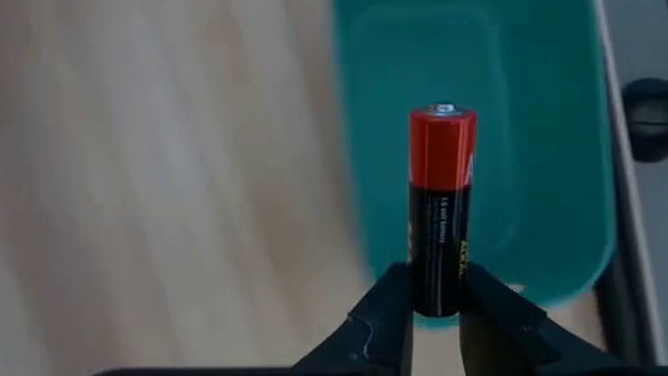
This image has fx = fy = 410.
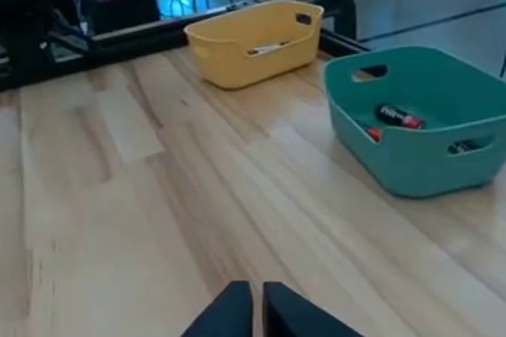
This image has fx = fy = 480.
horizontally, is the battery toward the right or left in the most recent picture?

right

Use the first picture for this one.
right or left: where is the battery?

right

